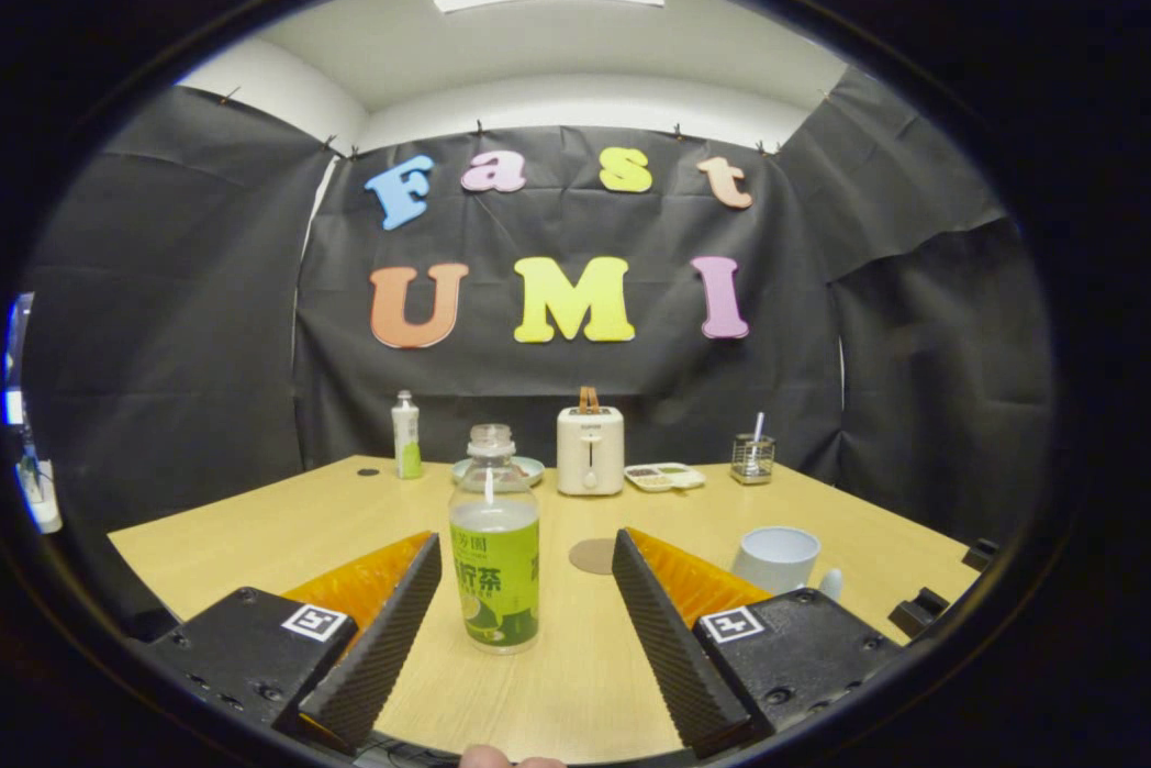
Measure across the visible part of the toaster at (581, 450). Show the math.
Actual span ≈ 11.5 cm
Opposite edges: (557, 450), (623, 450)
Span in the image = 623 − 557 = 66 px
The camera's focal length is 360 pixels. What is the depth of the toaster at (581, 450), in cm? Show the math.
Depth = focal length × actual span / span in the image = 360 × 11.5 / 66 = 62.7 cm
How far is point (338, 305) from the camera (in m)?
0.911
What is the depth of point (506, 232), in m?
0.960
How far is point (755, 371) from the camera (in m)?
0.893
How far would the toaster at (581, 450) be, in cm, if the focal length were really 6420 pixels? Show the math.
Depth = focal length × actual span / span in the image = 6420 × 11.5 / 66 = 1118.6 cm
